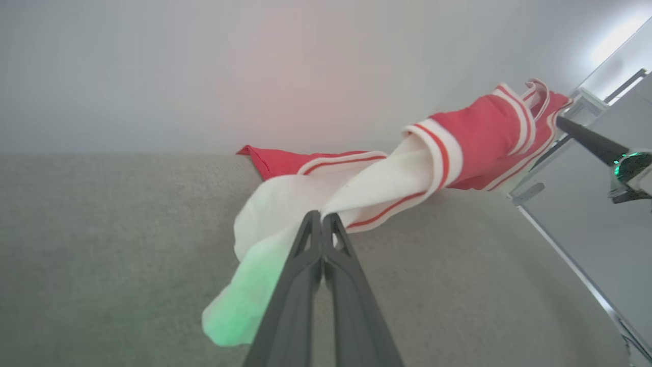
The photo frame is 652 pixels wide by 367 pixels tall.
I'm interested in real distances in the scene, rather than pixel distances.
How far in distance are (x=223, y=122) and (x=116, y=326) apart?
0.320 m

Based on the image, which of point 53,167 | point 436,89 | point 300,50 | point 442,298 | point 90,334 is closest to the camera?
point 90,334

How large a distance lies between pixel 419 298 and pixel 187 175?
0.859 ft

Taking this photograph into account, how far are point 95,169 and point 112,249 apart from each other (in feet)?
0.283

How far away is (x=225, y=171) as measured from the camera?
0.268m

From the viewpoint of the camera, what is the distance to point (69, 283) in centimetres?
13.8

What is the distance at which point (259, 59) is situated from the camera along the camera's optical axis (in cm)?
34.1

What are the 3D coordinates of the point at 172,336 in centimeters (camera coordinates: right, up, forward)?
(-9.1, -8.4, 14.3)

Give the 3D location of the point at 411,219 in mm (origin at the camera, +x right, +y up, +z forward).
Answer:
(120, -36, 351)

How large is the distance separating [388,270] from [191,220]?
7.70 inches

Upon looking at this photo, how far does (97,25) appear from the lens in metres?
0.240

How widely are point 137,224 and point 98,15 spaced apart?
229mm

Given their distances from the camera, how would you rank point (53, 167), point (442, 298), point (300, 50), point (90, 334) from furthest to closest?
point (300, 50)
point (442, 298)
point (53, 167)
point (90, 334)

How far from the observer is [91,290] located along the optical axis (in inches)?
5.55

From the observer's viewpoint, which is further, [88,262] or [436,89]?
[436,89]

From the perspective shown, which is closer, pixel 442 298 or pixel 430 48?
pixel 442 298

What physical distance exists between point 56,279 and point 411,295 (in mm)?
276

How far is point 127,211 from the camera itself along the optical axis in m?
0.187

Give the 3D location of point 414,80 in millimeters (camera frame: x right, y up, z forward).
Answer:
(172, 222, 481)

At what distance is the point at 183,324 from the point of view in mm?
150

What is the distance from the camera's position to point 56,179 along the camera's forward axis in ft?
0.593

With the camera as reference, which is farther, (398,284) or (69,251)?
(398,284)

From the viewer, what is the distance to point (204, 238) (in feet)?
0.648
